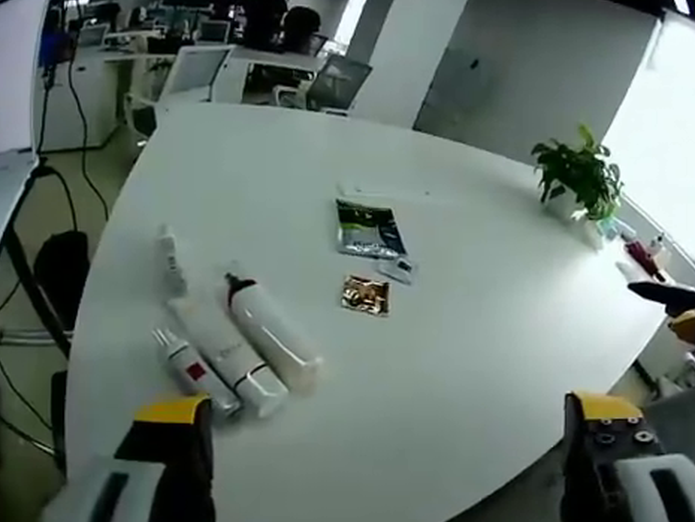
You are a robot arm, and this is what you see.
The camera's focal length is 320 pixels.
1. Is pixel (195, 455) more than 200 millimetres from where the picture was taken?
no
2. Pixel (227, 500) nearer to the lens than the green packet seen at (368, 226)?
yes
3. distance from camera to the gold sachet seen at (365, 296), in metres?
0.433 metres
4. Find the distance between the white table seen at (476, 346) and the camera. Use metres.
0.409 metres
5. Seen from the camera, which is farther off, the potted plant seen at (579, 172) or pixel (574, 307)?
the potted plant seen at (579, 172)
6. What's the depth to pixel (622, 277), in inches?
31.1 inches
